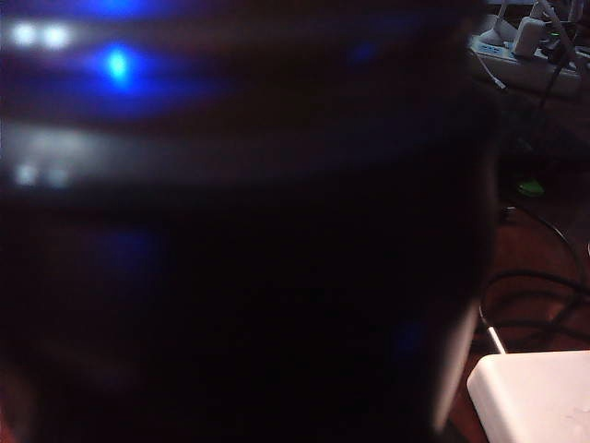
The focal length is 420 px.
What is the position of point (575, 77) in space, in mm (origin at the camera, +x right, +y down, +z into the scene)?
(370, -192, 565)

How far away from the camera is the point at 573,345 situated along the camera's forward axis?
0.254m

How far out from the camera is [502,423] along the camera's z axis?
0.191 meters

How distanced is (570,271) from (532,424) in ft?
0.526

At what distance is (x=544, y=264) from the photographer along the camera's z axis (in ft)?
1.013

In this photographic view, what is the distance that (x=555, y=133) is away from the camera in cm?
40.7

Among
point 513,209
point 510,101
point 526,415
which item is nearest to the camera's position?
point 526,415

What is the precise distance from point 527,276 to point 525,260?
0.059 ft

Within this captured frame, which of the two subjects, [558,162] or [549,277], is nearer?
[549,277]

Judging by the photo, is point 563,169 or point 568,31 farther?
point 568,31

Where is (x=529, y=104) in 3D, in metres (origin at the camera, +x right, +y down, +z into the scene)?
(0.248, -0.125, 0.457)

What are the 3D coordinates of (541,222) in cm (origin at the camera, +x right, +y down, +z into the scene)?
(20.0, 0.2, 34.9)

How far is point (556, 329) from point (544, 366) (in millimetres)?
66

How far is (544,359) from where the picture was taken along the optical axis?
0.212m

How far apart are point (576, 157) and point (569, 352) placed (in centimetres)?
23.1

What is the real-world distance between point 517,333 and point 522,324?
0.010 meters

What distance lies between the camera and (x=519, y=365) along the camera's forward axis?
0.686 ft

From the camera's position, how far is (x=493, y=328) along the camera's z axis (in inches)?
9.36

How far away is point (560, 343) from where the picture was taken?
0.834 feet

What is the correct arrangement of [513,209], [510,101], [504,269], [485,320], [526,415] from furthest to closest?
[510,101]
[513,209]
[504,269]
[485,320]
[526,415]

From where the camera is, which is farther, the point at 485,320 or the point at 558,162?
the point at 558,162

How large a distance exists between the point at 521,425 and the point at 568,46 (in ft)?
1.773

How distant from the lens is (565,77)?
56.2cm
